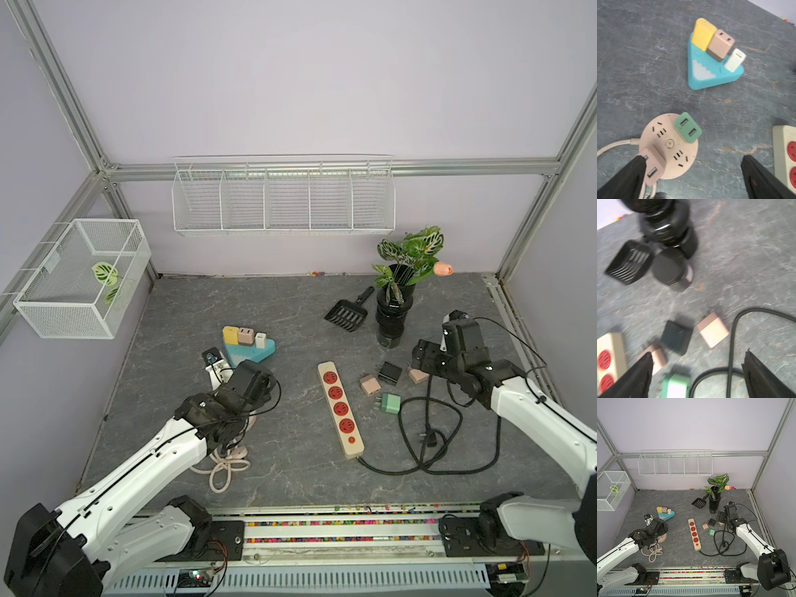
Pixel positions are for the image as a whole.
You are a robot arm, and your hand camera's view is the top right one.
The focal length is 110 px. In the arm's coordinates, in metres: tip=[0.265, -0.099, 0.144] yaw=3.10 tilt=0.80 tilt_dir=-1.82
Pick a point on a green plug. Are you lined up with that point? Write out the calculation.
Green plug: pixel (687, 127)
Going straight down, the gripper lands at: (679, 148)
Error right in the image ≈ 0.007 m
Error up in the image ≈ 0.029 m
Image right, in the arm's axes = (cos(yaw), sin(yaw)) = (cos(3.10), sin(3.10)) = (-0.999, 0.042)
Image up, in the arm's axes = (-sin(yaw), cos(yaw)) = (-0.042, -0.999)
Move = error right × image right + error up × image up = 0.007 × (-0.999, 0.042) + 0.029 × (-0.042, -0.999) = (-0.008, -0.029) m
Goal = tip + move = (0.265, -0.099) + (-0.008, -0.029) = (0.257, -0.128) m
Distance to move = √((-0.008)² + (-0.029)²) = 0.030 m
Lined up (within 0.02 m)? 0.030 ≥ 0.02, so no
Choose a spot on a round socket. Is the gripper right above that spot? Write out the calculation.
Round socket: pixel (667, 150)
Going straight down, the gripper lands at: (679, 148)
Error right in the image ≈ -0.020 m
Error up in the image ≈ -0.002 m
Image right, in the arm's axes = (cos(yaw), sin(yaw)) = (cos(3.10), sin(3.10)) = (-0.999, 0.042)
Image up, in the arm's axes = (-sin(yaw), cos(yaw)) = (-0.042, -0.999)
Move = error right × image right + error up × image up = -0.020 × (-0.999, 0.042) + (-0.002) × (-0.042, -0.999) = (0.020, 0.001) m
Goal = tip + move = (0.265, -0.099) + (0.020, 0.001) = (0.285, -0.098) m
Distance to move = √(0.020² + 0.001²) = 0.02002 m
Lined up (within 0.02 m)? 0.02002 ≥ 0.02, so no
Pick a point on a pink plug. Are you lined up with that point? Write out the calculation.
Pink plug: pixel (652, 165)
Going straight down, the gripper lands at: (679, 148)
Error right in the image ≈ -0.037 m
Error up in the image ≈ -0.014 m
Image right, in the arm's axes = (cos(yaw), sin(yaw)) = (cos(3.10), sin(3.10)) = (-0.999, 0.042)
Image up, in the arm's axes = (-sin(yaw), cos(yaw)) = (-0.042, -0.999)
Move = error right × image right + error up × image up = -0.037 × (-0.999, 0.042) + (-0.014) × (-0.042, -0.999) = (0.038, 0.012) m
Goal = tip + move = (0.265, -0.099) + (0.038, 0.012) = (0.303, -0.087) m
Distance to move = √(0.038² + 0.012²) = 0.040 m
Lined up (within 0.02 m)? 0.040 ≥ 0.02, so no
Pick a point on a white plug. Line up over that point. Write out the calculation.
White plug: pixel (734, 60)
Going straight down, the gripper lands at: (679, 148)
Error right in the image ≈ 0.103 m
Error up in the image ≈ 0.153 m
Image right, in the arm's axes = (cos(yaw), sin(yaw)) = (cos(3.10), sin(3.10)) = (-0.999, 0.042)
Image up, in the arm's axes = (-sin(yaw), cos(yaw)) = (-0.042, -0.999)
Move = error right × image right + error up × image up = 0.103 × (-0.999, 0.042) + 0.153 × (-0.042, -0.999) = (-0.109, -0.149) m
Goal = tip + move = (0.265, -0.099) + (-0.109, -0.149) = (0.156, -0.248) m
Distance to move = √((-0.109)² + (-0.149)²) = 0.185 m
Lined up before the move (within 0.02 m)? 0.185 ≥ 0.02, so no
